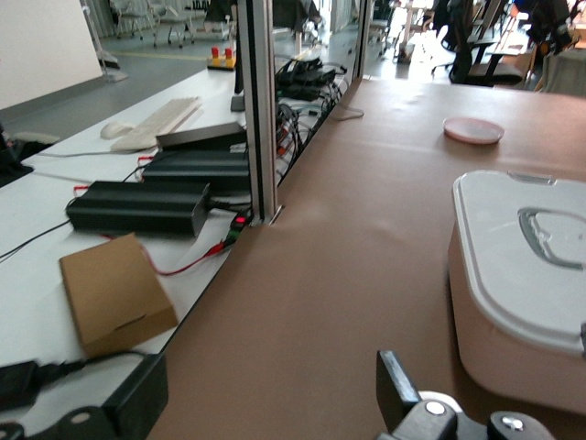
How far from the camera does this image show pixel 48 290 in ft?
1.855

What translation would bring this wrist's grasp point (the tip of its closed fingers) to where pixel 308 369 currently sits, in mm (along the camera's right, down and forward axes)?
(26, 127, 294)

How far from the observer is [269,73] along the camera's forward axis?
544 millimetres

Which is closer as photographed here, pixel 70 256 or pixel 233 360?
pixel 233 360

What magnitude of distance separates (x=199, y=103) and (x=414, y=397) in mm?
1387

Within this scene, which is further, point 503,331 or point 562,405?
point 562,405

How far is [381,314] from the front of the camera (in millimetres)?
531

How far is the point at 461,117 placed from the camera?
1179mm

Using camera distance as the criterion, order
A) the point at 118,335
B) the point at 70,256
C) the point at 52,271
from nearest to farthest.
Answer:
the point at 118,335
the point at 70,256
the point at 52,271

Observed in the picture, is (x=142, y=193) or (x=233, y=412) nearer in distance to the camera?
(x=233, y=412)

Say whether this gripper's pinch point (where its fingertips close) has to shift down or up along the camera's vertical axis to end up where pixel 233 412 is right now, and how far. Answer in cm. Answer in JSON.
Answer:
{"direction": "down", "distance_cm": 15.9}

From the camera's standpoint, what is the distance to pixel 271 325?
1.689 feet

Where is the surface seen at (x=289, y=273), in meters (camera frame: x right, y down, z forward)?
(-0.010, 0.084, 0.603)

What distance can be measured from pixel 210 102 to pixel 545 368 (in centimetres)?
135.0

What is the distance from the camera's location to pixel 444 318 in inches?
20.64

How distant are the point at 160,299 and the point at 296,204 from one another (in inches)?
14.62

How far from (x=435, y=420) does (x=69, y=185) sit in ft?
3.149

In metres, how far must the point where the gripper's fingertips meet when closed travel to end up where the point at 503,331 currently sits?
0.274

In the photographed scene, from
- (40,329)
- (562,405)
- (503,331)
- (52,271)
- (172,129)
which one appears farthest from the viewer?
(172,129)

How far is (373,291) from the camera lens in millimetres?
570

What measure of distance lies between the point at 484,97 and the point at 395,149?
726 millimetres

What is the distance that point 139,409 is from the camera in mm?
124

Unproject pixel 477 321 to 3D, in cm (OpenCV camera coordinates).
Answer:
(20.1, 10.8, 39.0)

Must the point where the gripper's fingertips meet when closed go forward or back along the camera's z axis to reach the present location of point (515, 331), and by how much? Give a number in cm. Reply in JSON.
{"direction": "forward", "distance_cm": 16.2}

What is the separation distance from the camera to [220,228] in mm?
698

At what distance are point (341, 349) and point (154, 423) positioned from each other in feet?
1.236

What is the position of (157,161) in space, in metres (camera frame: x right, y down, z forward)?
(-0.314, -0.142, 0.806)
